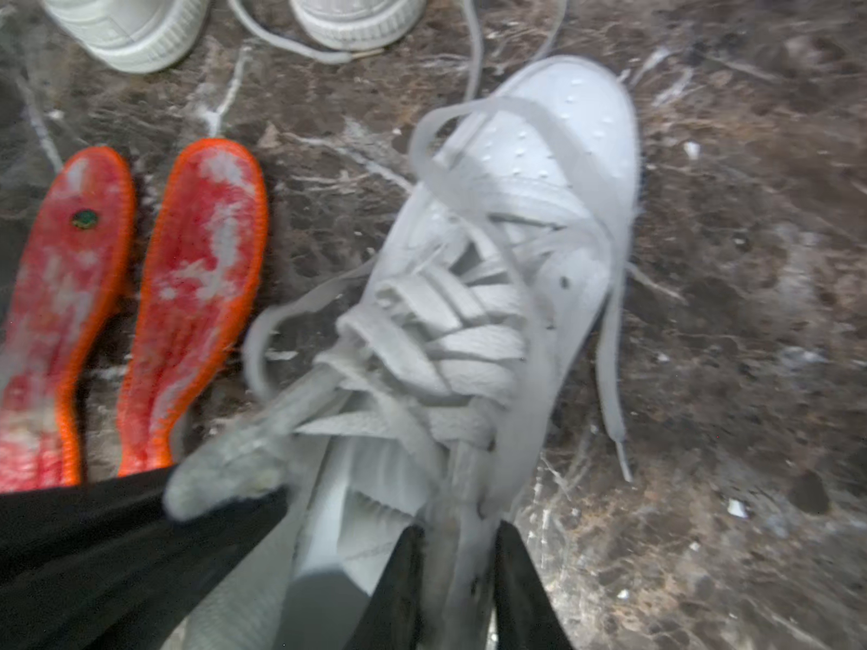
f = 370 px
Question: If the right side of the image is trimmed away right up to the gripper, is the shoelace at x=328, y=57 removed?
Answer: no

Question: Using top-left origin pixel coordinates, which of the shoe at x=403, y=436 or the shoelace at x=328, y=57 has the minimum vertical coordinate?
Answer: the shoelace

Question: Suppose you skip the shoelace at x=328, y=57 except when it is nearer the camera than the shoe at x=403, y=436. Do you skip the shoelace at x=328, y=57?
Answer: yes

